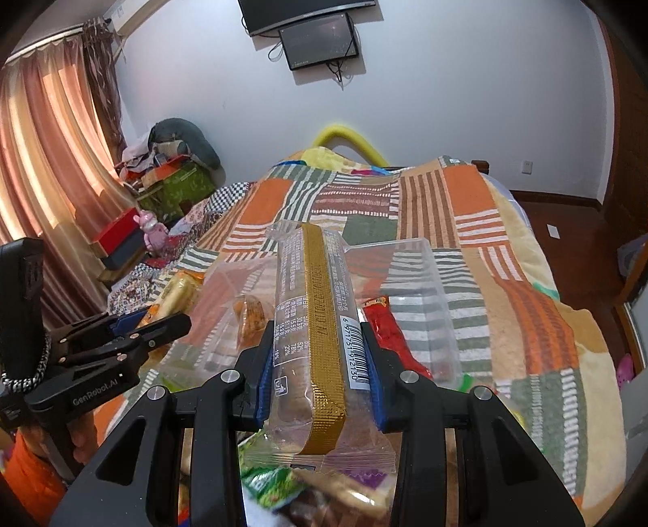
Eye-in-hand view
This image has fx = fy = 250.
Straight-line distance, the pink toy at [152, 231] to the spot at pixel [362, 384]?
(A) 26 inches
(B) 46 inches
(C) 15 inches
(B)
For this image, determine the depth of the spot at pixel [331, 424].
(A) 1 inch
(B) 3 inches
(B)
How far is the pink toy at [152, 231] from me, looking through this camera?
(A) 37 inches
(B) 8 inches
(C) 81 inches
(D) 17 inches
(A)
Please give distance of the gold strip at [320, 308] from the red packet at [388, 328]. [inches] Roughly is fine.
5 inches
distance from the spot at pixel [399, 163] to the spot at pixel [250, 302]?
(A) 57 inches
(B) 31 inches
(A)
What's the depth of the spot at pixel [279, 126] in this frame?
(A) 244 inches
(B) 115 inches
(C) 54 inches
(C)
Roughly how much farther back than the red packet at [388, 328] is the spot at pixel [399, 163]?
(A) 46 inches
(B) 12 inches
(C) 24 inches
(D) 91 inches
(A)
Does the camera see the spot at pixel [250, 302] from a shorter distance than the gold strip at [320, 308]?
(A) Yes
(B) No
(B)
